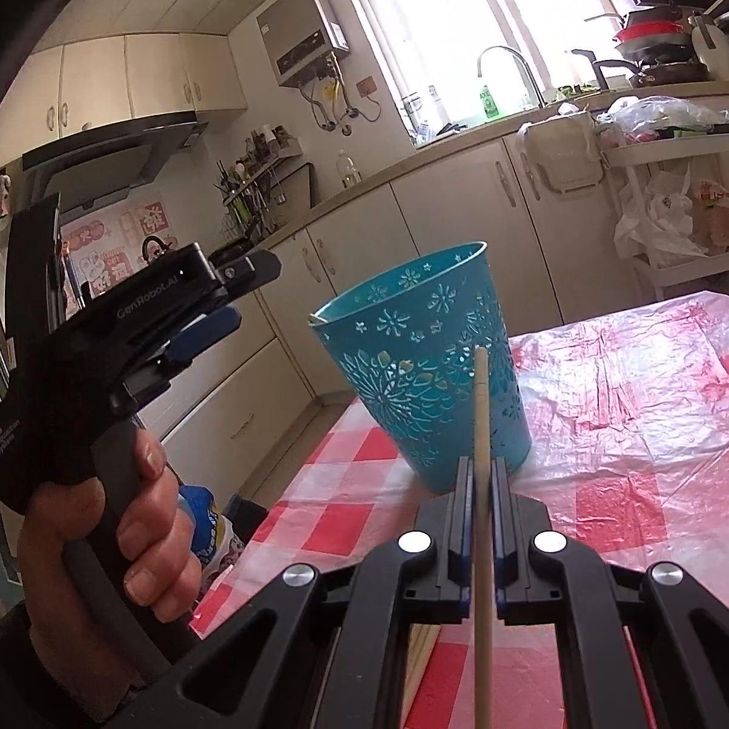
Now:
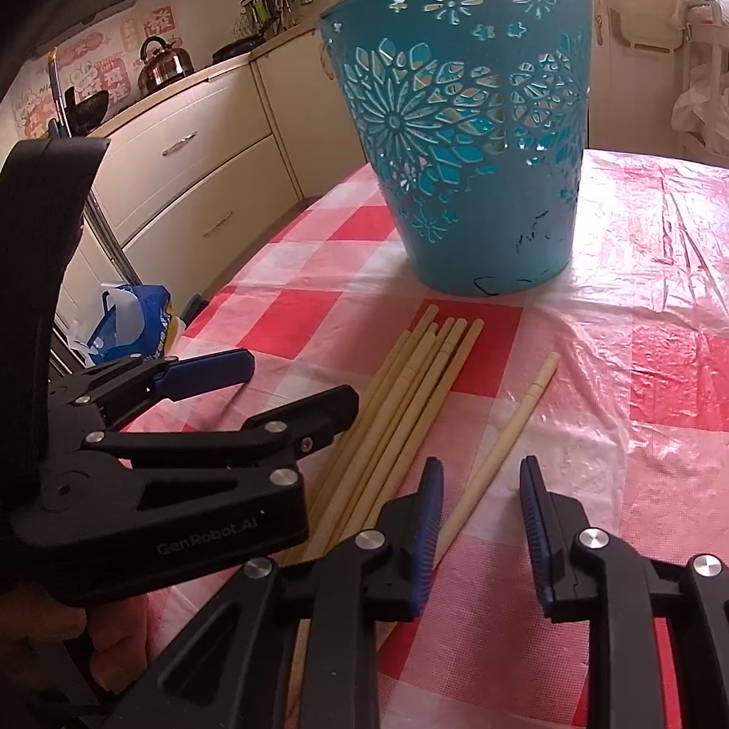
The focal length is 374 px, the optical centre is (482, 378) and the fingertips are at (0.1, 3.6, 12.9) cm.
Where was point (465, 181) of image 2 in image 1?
[436, 429]
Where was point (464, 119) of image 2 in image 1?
[423, 393]
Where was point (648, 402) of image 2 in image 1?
[589, 541]
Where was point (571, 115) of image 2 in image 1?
[493, 360]
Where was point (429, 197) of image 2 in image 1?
[416, 440]
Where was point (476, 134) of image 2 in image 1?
[433, 400]
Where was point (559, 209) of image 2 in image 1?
[506, 423]
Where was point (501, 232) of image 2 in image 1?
[469, 452]
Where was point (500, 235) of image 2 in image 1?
[469, 454]
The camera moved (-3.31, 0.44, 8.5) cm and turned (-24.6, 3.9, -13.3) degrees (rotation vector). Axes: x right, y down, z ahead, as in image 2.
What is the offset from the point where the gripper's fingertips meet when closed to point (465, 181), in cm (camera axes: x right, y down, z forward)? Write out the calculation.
In image 1: (436, 429)
Lens distortion: too large to triangulate
Depth by eye ~ 13.9 cm
Right of the camera ~ -0.7 cm
Down from the camera ~ -8.1 cm
From the fingertips = (right, down, depth) - fingertips = (-0.7, -8.1, 13.9) - (0.1, 3.6, 12.9) = (-0.8, -11.7, 1.0) cm
If I closed now, would that point be between the fingertips? no
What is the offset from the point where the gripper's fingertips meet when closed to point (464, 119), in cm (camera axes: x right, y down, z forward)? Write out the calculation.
In image 1: (423, 393)
Lens distortion: too large to triangulate
Depth by eye ~ 11.4 cm
Right of the camera ~ -0.7 cm
Down from the camera ~ -9.6 cm
From the fingertips = (right, down, depth) - fingertips = (-0.7, -9.6, 11.4) - (0.1, 3.6, 12.9) = (-0.8, -13.2, -1.5) cm
If I closed now, would that point be between the fingertips? no
